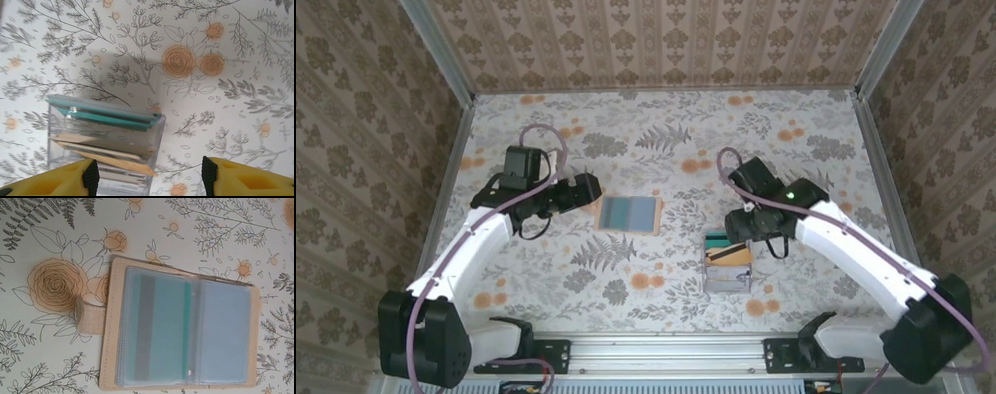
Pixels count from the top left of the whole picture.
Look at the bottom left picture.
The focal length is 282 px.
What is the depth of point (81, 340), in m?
0.209
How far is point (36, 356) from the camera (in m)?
0.193
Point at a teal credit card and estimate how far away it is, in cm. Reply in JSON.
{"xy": [163, 335], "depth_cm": 23.8}
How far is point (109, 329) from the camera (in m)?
0.217
